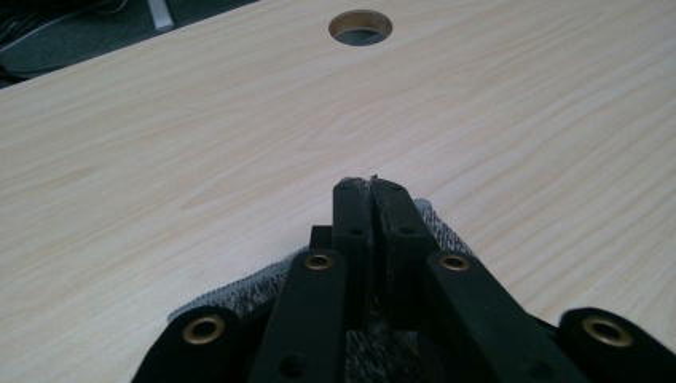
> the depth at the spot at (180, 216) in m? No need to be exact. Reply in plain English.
About 0.18 meters.
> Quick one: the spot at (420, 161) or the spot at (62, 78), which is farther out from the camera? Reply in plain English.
Looks like the spot at (62, 78).
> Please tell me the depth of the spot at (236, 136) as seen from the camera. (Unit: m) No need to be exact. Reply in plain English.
That's 0.21 meters.
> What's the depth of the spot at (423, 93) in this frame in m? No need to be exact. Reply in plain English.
Around 0.23 meters.
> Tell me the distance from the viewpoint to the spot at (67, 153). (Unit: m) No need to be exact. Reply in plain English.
The spot at (67, 153) sits about 0.21 meters away.
